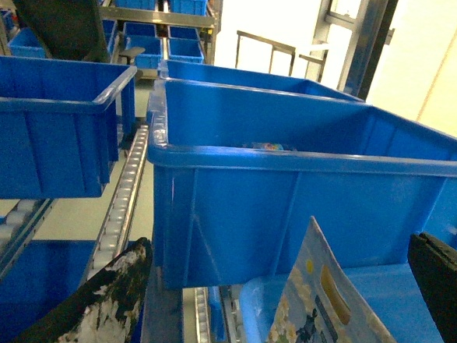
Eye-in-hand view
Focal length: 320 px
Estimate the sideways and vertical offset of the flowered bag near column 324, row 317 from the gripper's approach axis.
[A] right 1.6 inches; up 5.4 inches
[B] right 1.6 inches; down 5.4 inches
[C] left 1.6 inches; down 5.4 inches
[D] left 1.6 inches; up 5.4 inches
B
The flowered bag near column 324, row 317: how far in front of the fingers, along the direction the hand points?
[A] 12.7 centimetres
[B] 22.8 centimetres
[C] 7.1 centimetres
C
